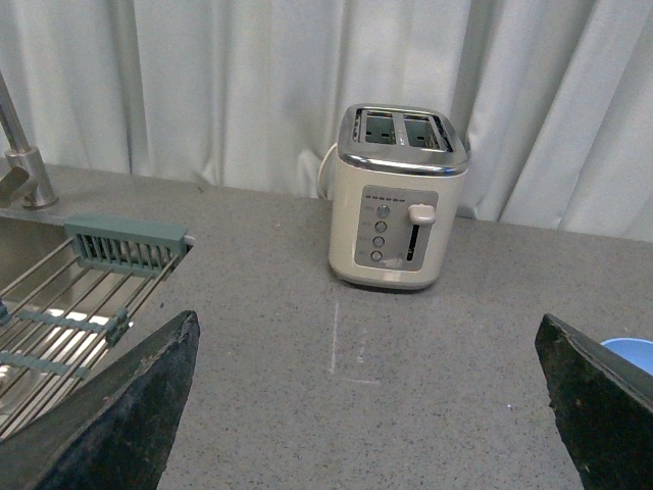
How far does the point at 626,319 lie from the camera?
0.523 meters

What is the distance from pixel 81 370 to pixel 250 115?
0.472 meters

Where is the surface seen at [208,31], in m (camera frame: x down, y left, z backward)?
(-0.355, 0.189, -0.652)

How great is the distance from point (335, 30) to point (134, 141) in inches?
17.37

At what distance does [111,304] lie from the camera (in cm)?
59.7

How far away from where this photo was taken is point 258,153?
753 millimetres

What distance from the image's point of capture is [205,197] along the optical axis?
0.750 meters

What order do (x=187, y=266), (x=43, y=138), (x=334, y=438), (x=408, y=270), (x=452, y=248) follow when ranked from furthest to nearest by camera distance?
(x=43, y=138)
(x=452, y=248)
(x=187, y=266)
(x=408, y=270)
(x=334, y=438)

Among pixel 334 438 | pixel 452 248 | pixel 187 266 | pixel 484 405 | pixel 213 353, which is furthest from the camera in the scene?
pixel 452 248

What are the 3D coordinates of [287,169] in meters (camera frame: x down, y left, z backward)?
(-0.151, 0.072, -0.757)

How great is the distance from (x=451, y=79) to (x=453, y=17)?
0.080 meters

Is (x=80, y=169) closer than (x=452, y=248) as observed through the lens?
No

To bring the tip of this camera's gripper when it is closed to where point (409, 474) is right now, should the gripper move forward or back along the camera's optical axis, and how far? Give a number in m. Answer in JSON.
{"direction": "forward", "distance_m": 0.240}

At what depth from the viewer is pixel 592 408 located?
0.080 metres

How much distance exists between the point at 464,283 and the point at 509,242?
0.522 ft

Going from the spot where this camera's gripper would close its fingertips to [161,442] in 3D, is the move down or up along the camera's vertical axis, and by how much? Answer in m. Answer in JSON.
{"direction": "down", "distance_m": 0.021}

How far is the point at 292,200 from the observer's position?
0.756 m

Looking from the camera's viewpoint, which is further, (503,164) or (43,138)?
(43,138)

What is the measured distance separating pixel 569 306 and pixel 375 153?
1.111 feet

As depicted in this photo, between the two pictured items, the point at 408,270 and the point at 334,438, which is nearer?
the point at 334,438

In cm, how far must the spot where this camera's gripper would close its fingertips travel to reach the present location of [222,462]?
30.3

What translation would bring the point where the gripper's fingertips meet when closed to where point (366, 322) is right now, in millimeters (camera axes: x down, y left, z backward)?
(67, -39, -390)

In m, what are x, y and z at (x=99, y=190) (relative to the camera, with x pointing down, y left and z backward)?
(-0.113, 0.420, -0.751)

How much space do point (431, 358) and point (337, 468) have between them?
164 mm

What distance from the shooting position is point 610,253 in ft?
2.146

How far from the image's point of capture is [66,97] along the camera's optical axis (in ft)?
2.409

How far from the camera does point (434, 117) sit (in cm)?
59.4
